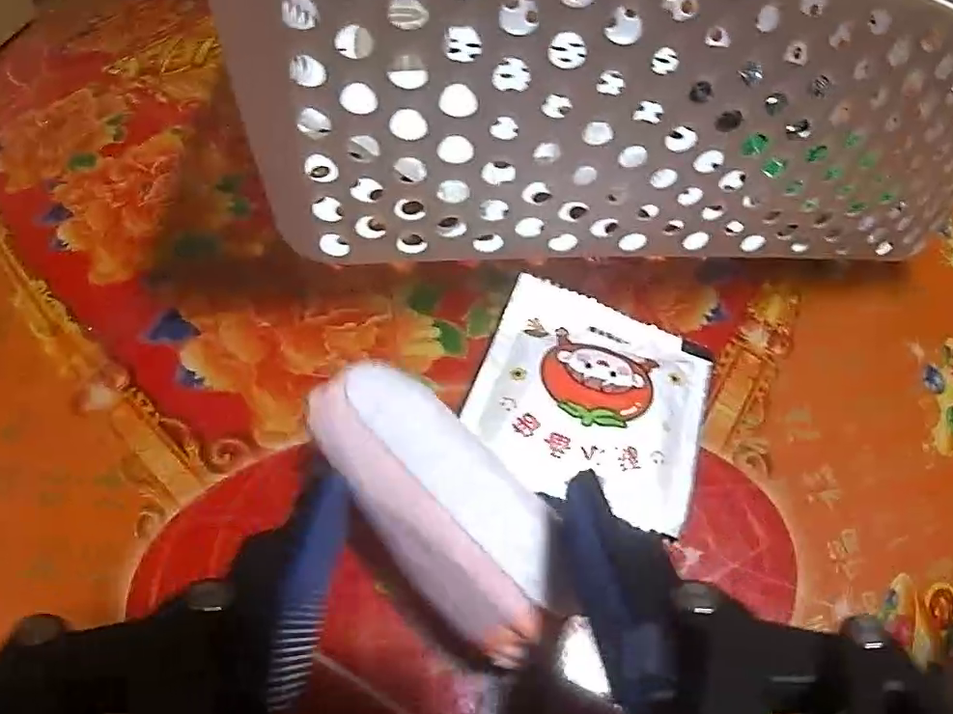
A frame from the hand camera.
Is the soft pink-white roll sitting left or right of the flat white sachet in the photo?
1: left
2: right
1: left
Would a finger opening of 1.5 cm be too small for the soft pink-white roll?
1: Yes
2: No
1: Yes
